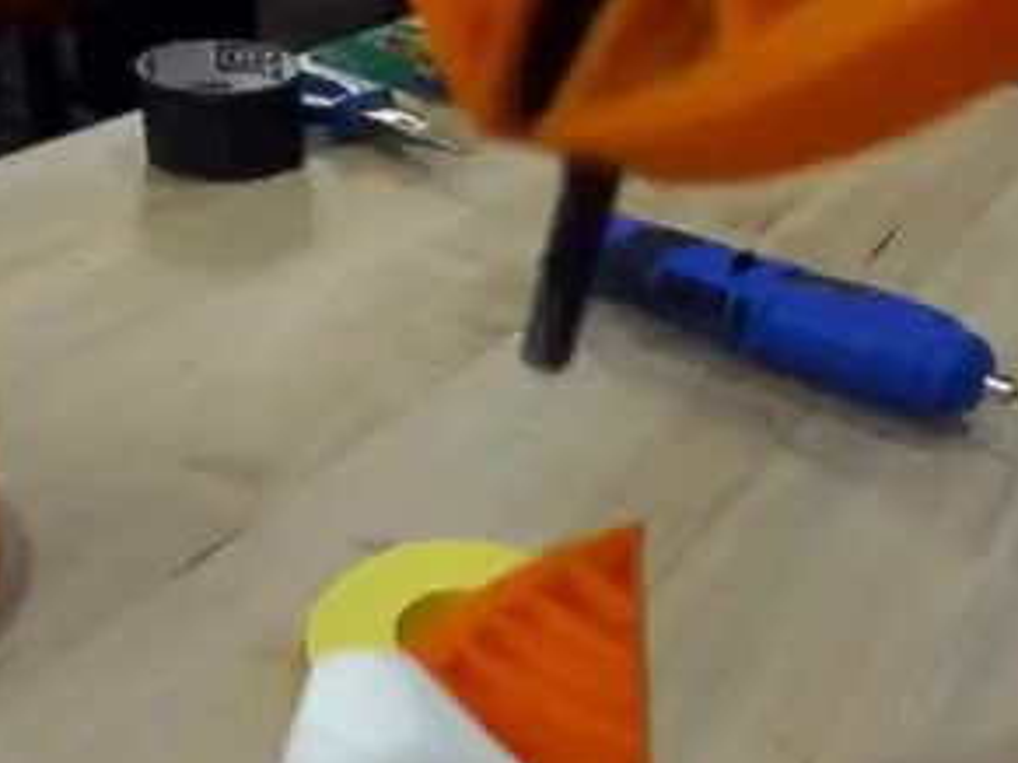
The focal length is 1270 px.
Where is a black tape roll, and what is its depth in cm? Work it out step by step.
Position in the image: (222, 120)
Endpoints: (145, 112), (299, 112)
Size in pixels = 299 - 145 = 154 px
True size ≈ 7.8 cm
Distance = focal length × true size / size in pixels = 1270 × 7.8 / 154 = 64.3 cm
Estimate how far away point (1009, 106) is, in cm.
90.2
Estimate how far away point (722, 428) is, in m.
0.526
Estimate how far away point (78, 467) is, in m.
0.466
